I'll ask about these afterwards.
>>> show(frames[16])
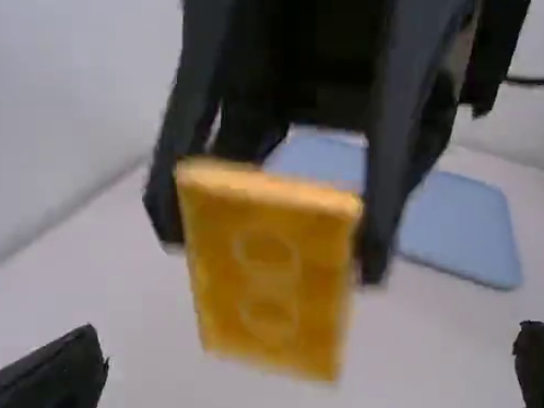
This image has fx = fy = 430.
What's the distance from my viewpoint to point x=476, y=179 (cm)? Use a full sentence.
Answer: In this image, the depth of point x=476, y=179 is roughly 75.1 centimetres.
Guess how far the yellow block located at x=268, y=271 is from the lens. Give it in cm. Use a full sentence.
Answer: The distance from the camera to the yellow block located at x=268, y=271 is 7.8 centimetres.
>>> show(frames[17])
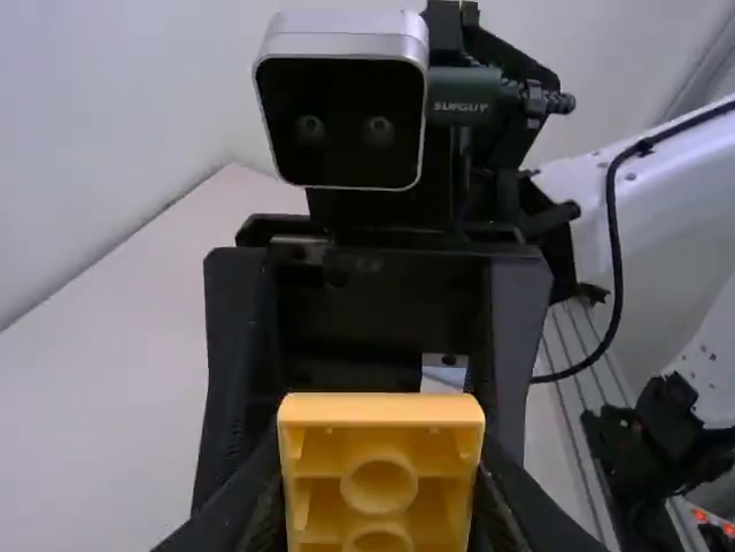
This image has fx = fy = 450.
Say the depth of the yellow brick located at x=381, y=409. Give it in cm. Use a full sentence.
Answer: The z-distance from the camera to the yellow brick located at x=381, y=409 is 6.8 centimetres.
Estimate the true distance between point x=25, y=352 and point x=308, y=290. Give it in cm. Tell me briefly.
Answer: The Euclidean distance from point x=25, y=352 to point x=308, y=290 measures 46.1 centimetres.
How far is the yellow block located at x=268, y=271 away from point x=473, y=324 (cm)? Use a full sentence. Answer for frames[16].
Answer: The vector from the yellow block located at x=268, y=271 to point x=473, y=324 has a length of 46.1 centimetres.
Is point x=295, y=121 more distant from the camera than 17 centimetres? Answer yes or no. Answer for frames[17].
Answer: No
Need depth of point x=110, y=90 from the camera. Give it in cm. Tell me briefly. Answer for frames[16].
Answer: Point x=110, y=90 is at a depth of 55.3 centimetres.
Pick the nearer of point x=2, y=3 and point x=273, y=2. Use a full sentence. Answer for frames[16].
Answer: Looking at point x=2, y=3 and point x=273, y=2, the camera sits closer to point x=273, y=2.
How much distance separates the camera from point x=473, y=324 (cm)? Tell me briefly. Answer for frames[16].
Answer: The camera's distance to point x=473, y=324 comes out to 46.0 centimetres.
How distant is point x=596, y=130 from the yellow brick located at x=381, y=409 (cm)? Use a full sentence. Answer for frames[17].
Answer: distance from the yellow brick located at x=381, y=409 to point x=596, y=130 is roughly 91.1 centimetres
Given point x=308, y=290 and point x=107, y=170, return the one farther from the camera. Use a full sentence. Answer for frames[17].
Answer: Of point x=308, y=290 and point x=107, y=170, the one farther from the camera is point x=107, y=170.
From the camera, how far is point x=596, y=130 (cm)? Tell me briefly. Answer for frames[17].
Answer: The depth of point x=596, y=130 is 82.7 centimetres.
